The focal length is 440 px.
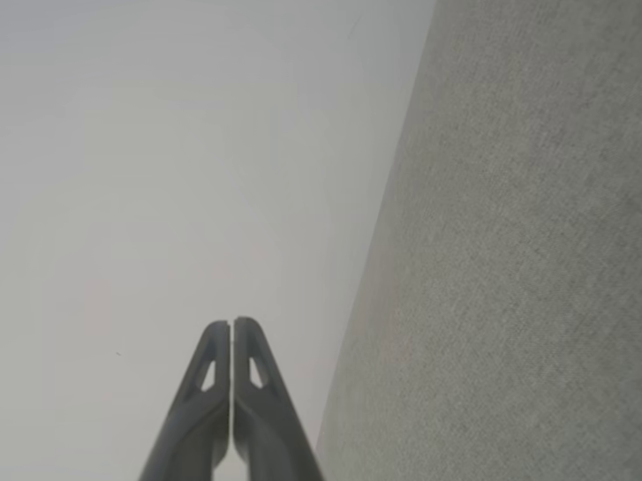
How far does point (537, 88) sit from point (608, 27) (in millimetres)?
37

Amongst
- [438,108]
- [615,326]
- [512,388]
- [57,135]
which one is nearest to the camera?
[615,326]

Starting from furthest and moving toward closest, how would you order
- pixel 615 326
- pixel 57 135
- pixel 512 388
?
1. pixel 57 135
2. pixel 512 388
3. pixel 615 326

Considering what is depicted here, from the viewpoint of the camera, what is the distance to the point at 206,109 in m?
0.472

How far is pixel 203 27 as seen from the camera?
1.446 ft

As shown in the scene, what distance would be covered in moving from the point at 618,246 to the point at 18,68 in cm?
50.9

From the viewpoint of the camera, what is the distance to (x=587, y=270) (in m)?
0.181

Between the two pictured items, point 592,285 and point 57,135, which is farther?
point 57,135

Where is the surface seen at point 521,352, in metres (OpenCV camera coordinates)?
(0.085, 0.049, 0.211)

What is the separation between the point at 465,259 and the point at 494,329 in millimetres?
43

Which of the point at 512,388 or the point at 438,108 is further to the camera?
the point at 438,108

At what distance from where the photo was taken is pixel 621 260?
6.61 inches

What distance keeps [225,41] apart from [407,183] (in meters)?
0.252

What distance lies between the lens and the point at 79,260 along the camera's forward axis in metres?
0.502

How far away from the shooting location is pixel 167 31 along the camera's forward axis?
0.433 meters

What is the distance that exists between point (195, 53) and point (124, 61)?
7.5cm

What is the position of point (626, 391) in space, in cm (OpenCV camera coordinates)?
(9.9, 5.0, 16.4)

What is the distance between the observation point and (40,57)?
1.338 ft

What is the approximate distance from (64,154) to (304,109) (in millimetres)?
274

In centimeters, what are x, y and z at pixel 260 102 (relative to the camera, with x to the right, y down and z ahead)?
(-6.7, -15.3, 48.5)

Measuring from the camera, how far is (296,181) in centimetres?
53.2

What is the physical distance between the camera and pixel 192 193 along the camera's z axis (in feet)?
1.660

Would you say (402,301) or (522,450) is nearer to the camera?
(522,450)
